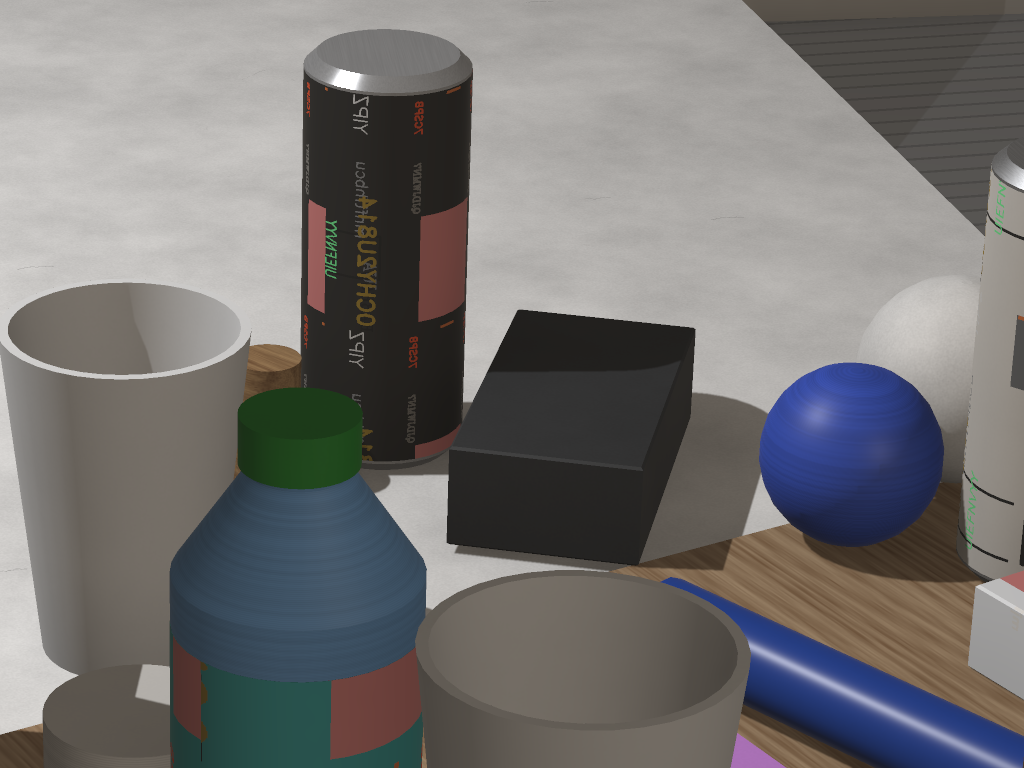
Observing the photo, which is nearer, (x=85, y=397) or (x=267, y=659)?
(x=267, y=659)

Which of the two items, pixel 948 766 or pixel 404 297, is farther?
pixel 404 297

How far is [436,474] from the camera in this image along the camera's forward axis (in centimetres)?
116.7

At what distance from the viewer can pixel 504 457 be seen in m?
1.10

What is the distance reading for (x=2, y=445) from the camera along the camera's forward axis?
1.18m

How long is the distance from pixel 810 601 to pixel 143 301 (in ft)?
0.72

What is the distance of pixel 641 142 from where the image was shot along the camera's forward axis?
57.17 inches

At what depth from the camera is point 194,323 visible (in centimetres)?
104.5

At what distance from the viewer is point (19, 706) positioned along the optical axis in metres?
1.02

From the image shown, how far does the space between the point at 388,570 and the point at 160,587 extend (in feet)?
0.55

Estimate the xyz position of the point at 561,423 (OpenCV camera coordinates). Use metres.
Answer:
(0.015, 0.012, 1.120)

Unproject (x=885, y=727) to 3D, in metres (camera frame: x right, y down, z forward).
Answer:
(0.101, 0.093, 0.982)

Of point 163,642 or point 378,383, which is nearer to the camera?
point 163,642

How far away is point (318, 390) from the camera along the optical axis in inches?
34.70

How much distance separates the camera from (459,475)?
1.10 meters

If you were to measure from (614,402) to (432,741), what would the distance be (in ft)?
1.06

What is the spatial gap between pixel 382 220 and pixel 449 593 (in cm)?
12.2
